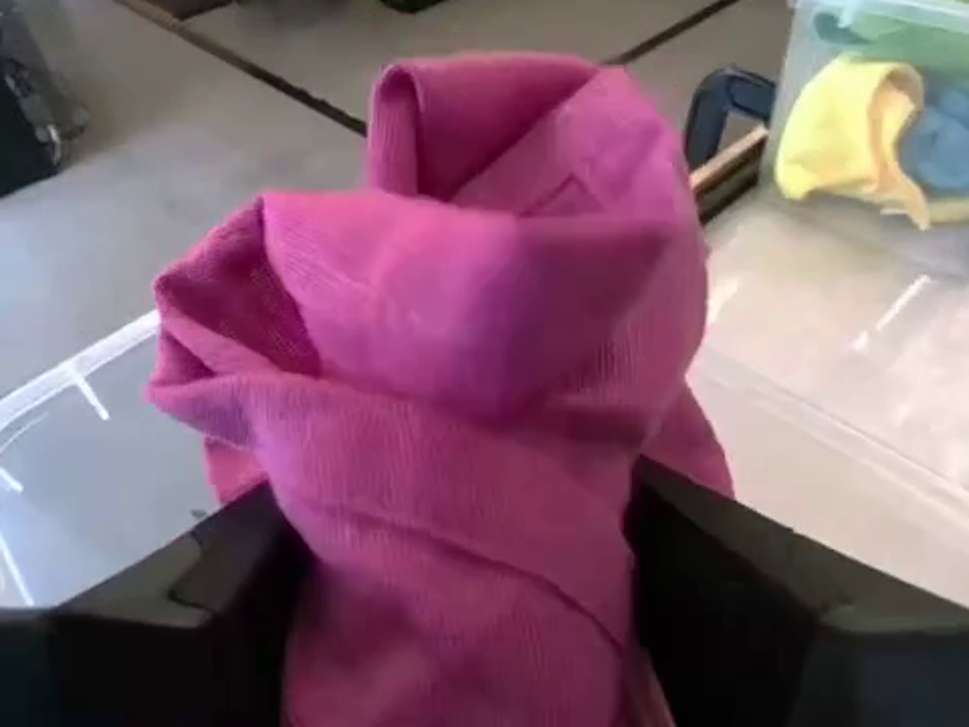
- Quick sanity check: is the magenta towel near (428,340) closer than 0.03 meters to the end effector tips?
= No.
